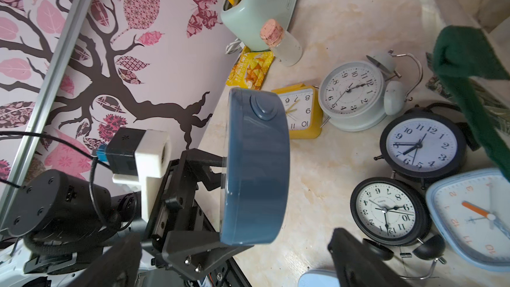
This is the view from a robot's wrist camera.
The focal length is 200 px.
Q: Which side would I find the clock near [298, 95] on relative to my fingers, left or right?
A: right
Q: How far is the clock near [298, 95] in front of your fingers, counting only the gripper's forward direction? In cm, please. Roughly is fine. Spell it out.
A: thirty-seven centimetres
